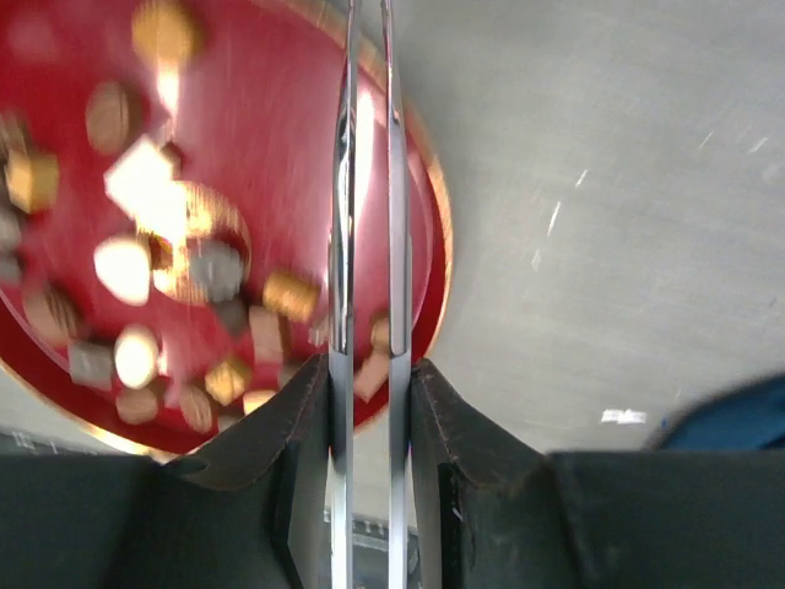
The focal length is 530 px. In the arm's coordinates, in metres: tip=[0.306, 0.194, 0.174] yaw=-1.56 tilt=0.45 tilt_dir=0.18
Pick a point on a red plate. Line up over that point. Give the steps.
Red plate: at (22, 54)
Where the gripper would land: (395, 212)
Gap right in the picture ≈ -0.194 m
Gap up in the picture ≈ 0.080 m
Picture right, in the arm's axes = (cos(yaw), sin(yaw)) = (cos(-1.56), sin(-1.56)) = (0.011, -1.000)
Picture up, in the arm's axes = (-sin(yaw), cos(yaw)) = (1.000, 0.011)
Move = gap right × picture right + gap up × picture up = -0.194 × (0.011, -1.000) + 0.080 × (1.000, 0.011) = (0.078, 0.195) m
New position = tip + move = (0.306, 0.194) + (0.078, 0.195) = (0.384, 0.389) m
Length of the move = √(0.078² + 0.195²) = 0.210 m
Lined up before the move (within 0.02 m)? 0.210 ≥ 0.02, so no
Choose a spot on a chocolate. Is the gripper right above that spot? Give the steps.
Chocolate: at (50, 312)
Where the gripper would land: (395, 212)
Gap right in the picture ≈ -0.207 m
Gap up in the picture ≈ -0.062 m
Picture right, in the arm's axes = (cos(yaw), sin(yaw)) = (cos(-1.56), sin(-1.56)) = (0.011, -1.000)
Picture up, in the arm's axes = (-sin(yaw), cos(yaw)) = (1.000, 0.011)
Move = gap right × picture right + gap up × picture up = -0.207 × (0.011, -1.000) + (-0.062) × (1.000, 0.011) = (-0.064, 0.206) m
New position = tip + move = (0.306, 0.194) + (-0.064, 0.206) = (0.242, 0.400) m
Length of the move = √((-0.064)² + 0.206²) = 0.216 m
Lined up (within 0.02 m)? 0.216 ≥ 0.02, so no
